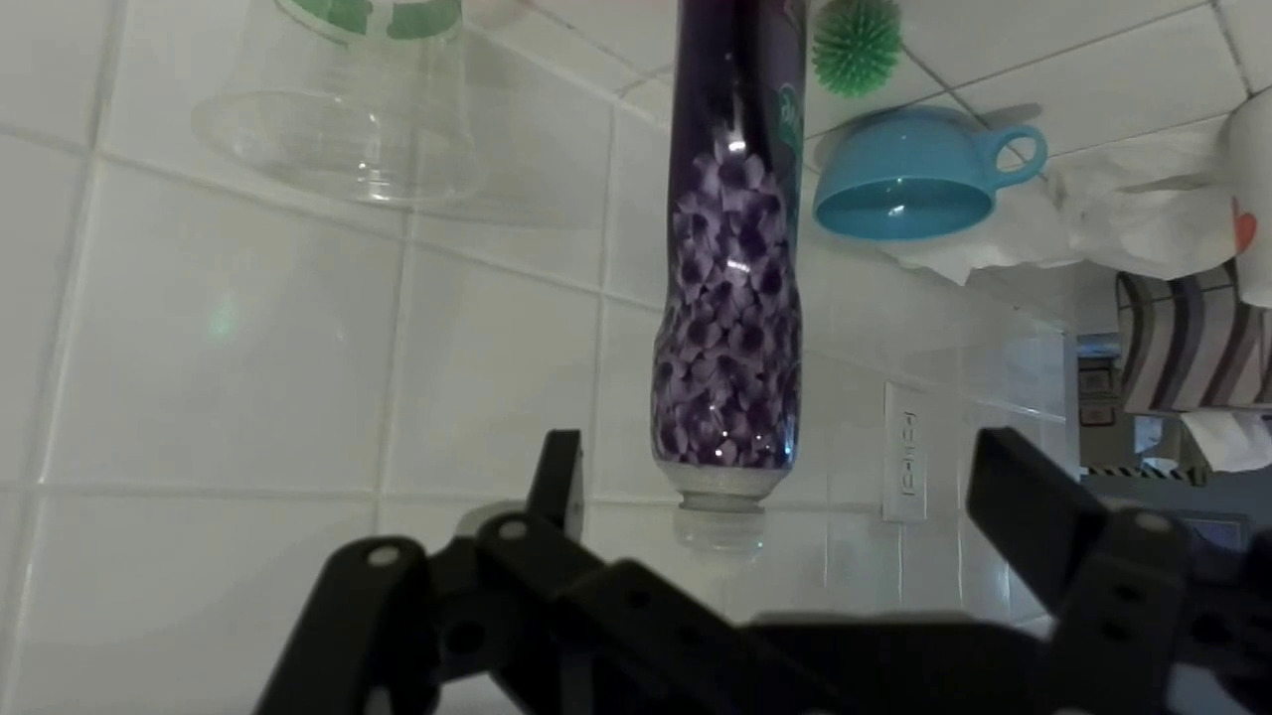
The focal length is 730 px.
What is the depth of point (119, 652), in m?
0.240
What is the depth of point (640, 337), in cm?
41.0
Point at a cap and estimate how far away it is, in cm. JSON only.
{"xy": [720, 532], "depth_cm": 22.6}
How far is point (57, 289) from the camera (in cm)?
23.4
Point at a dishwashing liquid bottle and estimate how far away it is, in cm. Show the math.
Position in the image: (730, 318)
Endpoints: (667, 251), (794, 256)
Apparent size = sqrt((794 - 667)**2 + (256 - 251)**2) = 127 px
Real size ~ 3.9 cm
Depth = focal length * real size / apparent size = 730 * 3.9 / 127 = 22.4 cm
